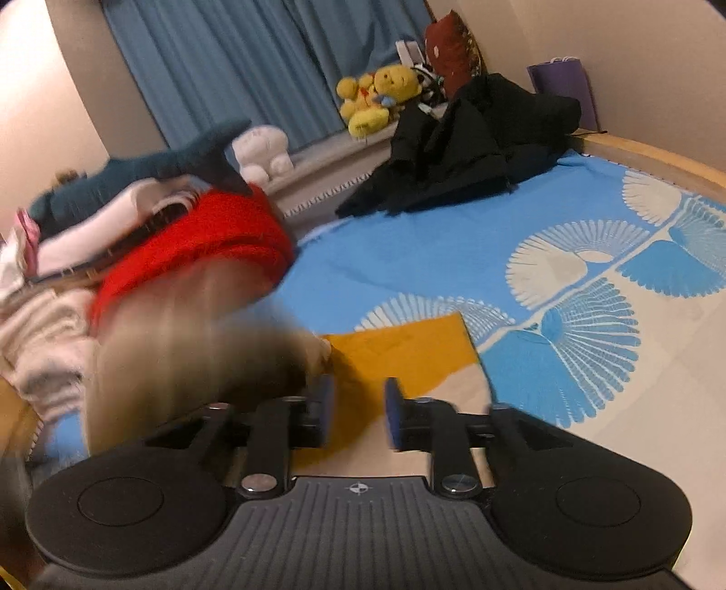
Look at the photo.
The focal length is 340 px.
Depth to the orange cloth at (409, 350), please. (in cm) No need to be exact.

43 centimeters

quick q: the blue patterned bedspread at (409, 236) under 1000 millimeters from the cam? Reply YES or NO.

YES

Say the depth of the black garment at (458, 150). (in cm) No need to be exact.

76 centimeters

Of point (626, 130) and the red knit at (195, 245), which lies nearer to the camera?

the red knit at (195, 245)

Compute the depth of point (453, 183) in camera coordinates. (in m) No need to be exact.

0.74 meters

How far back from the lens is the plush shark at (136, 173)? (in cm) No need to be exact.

76 centimeters

